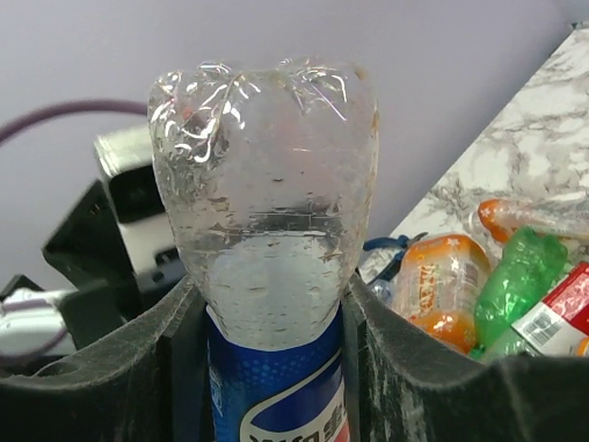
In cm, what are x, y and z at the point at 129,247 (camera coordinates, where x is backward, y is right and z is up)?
(-22.2, -8.1, -1.3)

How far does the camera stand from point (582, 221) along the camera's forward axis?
458 millimetres

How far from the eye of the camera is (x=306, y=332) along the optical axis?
0.12 m

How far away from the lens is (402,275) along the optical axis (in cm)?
57.9

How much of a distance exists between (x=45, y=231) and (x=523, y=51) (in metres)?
0.85

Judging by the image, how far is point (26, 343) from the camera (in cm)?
44.5

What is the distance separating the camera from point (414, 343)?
0.277 ft

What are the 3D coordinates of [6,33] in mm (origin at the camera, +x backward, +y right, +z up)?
(-605, -387, 252)

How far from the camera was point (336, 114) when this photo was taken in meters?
0.10

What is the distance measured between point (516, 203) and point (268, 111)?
0.50 meters

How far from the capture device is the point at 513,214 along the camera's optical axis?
0.51m

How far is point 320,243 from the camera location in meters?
0.11

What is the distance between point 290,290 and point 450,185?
2.247ft

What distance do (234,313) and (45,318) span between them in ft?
1.23

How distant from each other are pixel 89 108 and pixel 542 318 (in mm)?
629

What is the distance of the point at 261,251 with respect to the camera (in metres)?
0.11

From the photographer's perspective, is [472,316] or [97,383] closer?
[97,383]

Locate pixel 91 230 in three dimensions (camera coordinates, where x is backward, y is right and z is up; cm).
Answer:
(-26.6, -11.9, -0.5)

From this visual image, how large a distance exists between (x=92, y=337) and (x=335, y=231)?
0.432 ft

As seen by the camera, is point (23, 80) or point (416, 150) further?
point (416, 150)

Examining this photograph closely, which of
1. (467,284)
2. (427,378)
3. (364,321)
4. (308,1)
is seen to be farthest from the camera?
(308,1)

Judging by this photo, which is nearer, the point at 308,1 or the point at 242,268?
the point at 242,268

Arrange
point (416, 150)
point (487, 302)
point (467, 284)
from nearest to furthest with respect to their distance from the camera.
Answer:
1. point (487, 302)
2. point (467, 284)
3. point (416, 150)
